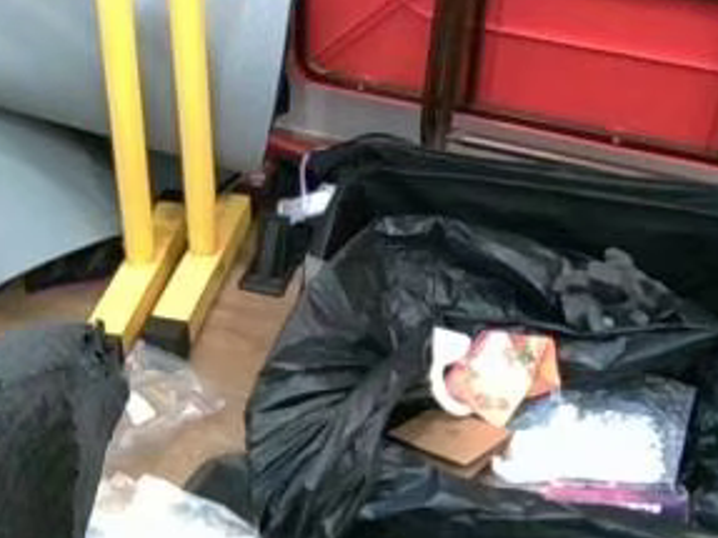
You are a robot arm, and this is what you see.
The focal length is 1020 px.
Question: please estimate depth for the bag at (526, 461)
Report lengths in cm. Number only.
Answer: 100.4

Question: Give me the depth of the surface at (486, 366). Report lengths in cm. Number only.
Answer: 105.2

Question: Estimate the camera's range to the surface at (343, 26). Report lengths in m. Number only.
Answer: 1.380

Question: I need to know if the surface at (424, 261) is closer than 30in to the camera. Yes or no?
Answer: No.

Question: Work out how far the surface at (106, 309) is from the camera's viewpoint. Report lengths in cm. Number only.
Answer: 126.1

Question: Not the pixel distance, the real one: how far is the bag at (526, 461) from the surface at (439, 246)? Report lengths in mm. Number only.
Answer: 247

